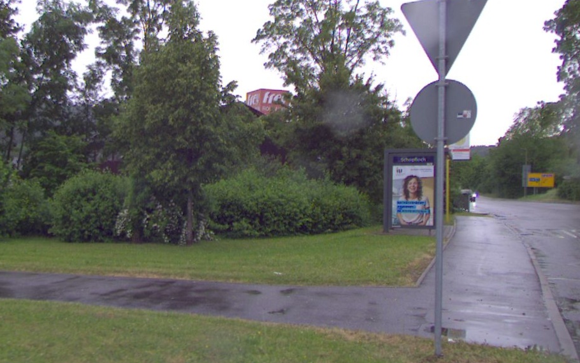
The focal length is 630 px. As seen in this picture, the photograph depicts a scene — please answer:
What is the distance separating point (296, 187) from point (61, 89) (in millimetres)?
15668

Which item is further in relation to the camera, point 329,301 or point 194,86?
point 194,86

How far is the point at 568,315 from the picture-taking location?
926 cm

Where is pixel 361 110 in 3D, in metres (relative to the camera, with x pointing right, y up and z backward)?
(2.92, 2.92, -28.14)

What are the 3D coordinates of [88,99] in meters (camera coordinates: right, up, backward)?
(-11.00, 4.37, -33.43)

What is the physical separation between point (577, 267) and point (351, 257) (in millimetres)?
4535

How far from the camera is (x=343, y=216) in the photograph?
23.6 m

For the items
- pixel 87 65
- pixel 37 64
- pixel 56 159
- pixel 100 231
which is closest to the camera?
pixel 100 231

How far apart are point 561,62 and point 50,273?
59.7 meters

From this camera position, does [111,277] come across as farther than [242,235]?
No

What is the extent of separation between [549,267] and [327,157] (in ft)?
48.9

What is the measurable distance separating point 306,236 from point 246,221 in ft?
7.01

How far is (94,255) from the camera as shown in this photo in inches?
559

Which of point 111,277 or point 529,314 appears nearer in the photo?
point 529,314

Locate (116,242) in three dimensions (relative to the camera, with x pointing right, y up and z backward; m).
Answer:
(-5.09, -1.73, -18.08)

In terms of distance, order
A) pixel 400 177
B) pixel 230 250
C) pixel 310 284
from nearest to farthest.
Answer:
1. pixel 310 284
2. pixel 230 250
3. pixel 400 177

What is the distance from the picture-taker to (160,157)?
17895mm

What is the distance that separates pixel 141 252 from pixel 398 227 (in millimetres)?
9327

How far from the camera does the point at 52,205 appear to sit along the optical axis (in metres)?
18.9

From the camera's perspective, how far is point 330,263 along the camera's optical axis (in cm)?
1326

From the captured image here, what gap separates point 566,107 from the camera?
65402 millimetres

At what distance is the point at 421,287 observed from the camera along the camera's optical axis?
11011 millimetres

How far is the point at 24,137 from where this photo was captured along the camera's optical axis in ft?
105
